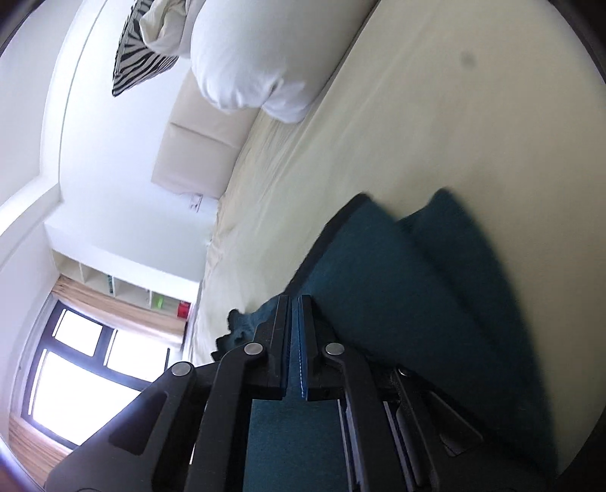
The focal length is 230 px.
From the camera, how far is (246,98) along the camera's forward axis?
271 millimetres

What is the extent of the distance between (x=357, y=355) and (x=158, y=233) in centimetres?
231.7

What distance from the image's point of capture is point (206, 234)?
2133 mm

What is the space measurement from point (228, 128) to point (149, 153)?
2.758ft

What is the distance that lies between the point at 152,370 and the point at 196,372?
2.936 metres

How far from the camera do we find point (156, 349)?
2.256 meters

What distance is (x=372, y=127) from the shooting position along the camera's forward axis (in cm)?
13.7

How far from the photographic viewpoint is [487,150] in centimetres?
5.8

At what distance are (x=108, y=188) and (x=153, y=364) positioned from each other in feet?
6.517

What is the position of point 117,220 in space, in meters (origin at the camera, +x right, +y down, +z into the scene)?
(-1.743, -0.231, 1.768)

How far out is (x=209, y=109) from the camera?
1.298 metres

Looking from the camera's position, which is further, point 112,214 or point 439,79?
point 112,214

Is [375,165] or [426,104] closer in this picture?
[426,104]

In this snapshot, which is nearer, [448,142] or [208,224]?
[448,142]

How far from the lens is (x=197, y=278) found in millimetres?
2071

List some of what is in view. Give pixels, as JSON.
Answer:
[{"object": "window", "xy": [76, 371]}]

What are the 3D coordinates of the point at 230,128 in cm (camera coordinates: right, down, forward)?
(-46.4, -77.2, 139.6)

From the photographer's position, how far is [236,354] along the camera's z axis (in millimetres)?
77
